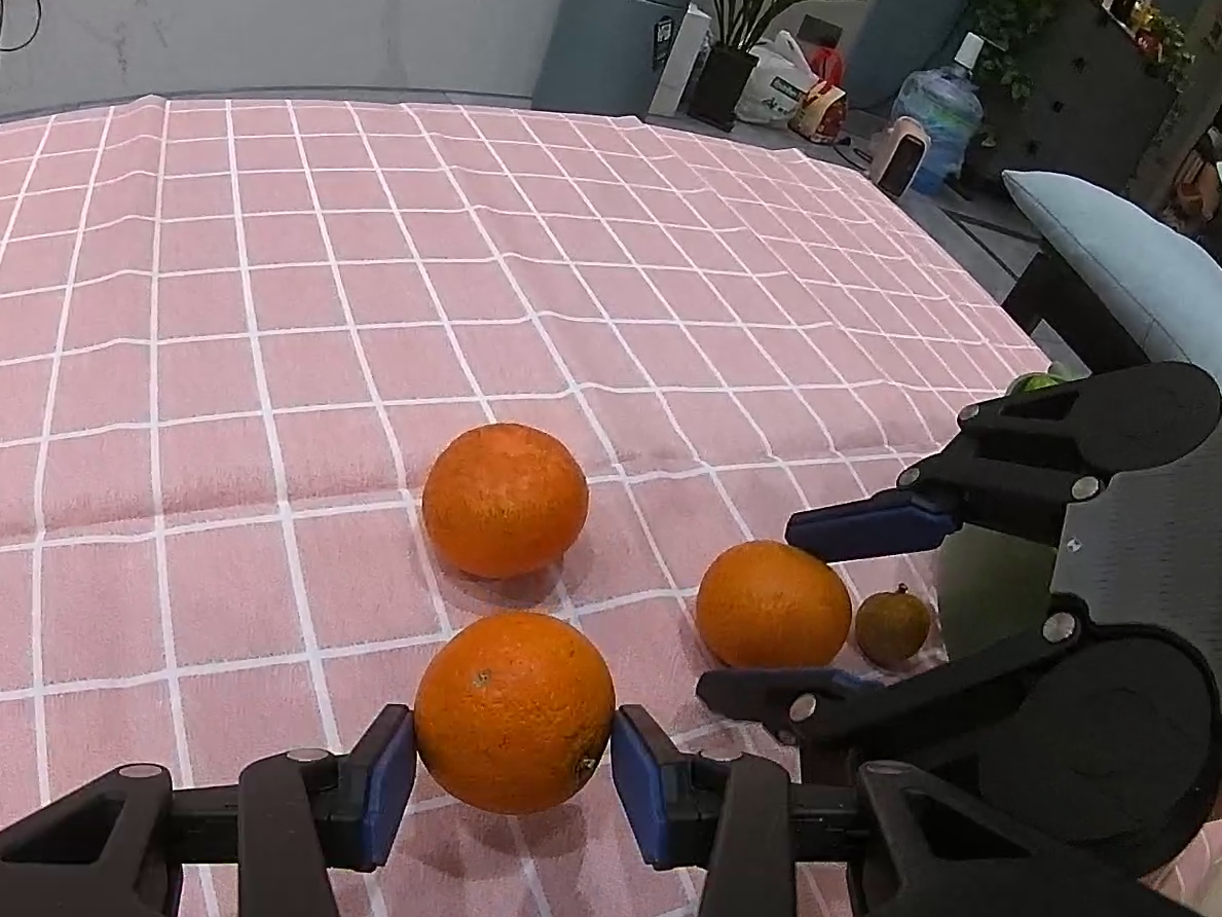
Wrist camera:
Does a 0.9 in opening suffice to grasp the orange at (515, 713) across its width?
no
Which of the two, the small brown fruit at (893, 627) or the orange at (515, 713), is further from the camera?
small brown fruit
distance camera the pink checked tablecloth at (127, 391)
[inches] Leave out the unit.
9.4
